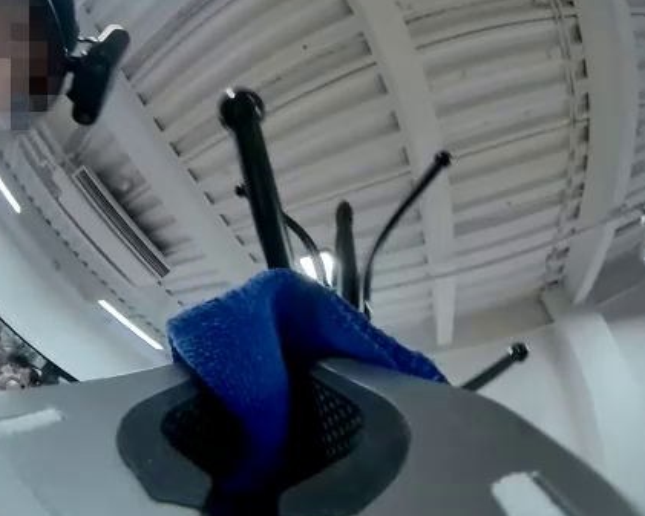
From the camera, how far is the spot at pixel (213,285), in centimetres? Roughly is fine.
264 cm
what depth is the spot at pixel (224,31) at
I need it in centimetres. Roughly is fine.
97 cm
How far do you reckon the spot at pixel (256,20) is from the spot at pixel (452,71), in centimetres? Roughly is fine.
124 cm
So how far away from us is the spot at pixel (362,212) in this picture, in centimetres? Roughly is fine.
184 cm
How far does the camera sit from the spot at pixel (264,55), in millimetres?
1098 mm
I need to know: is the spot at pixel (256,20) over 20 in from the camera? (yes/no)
yes
